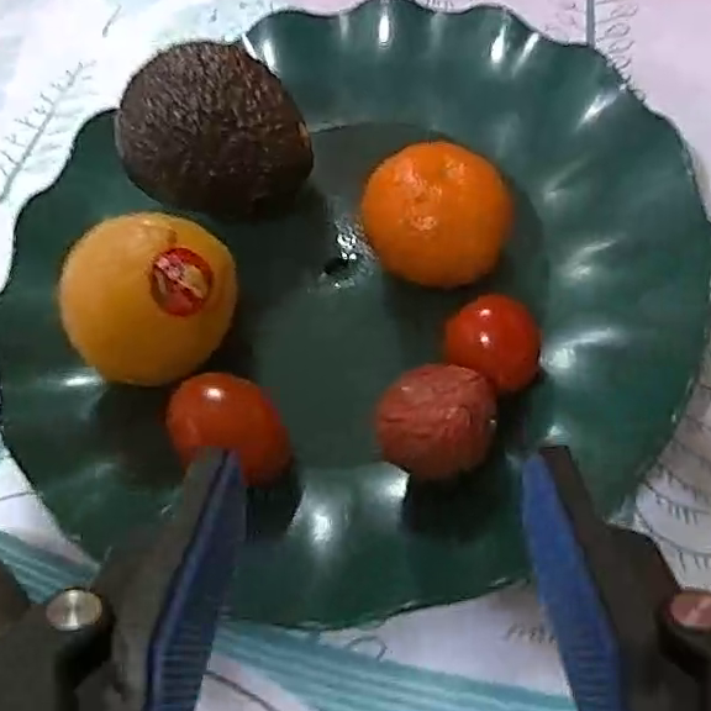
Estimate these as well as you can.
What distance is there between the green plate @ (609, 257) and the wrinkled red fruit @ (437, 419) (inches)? Best guess: 3.3 in.
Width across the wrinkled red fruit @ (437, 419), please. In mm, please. I'd estimate 31 mm.
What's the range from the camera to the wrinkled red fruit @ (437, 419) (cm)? The camera is 18.4 cm from the wrinkled red fruit @ (437, 419).
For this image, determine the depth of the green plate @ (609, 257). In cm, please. Roughly 23.1 cm from the viewpoint.
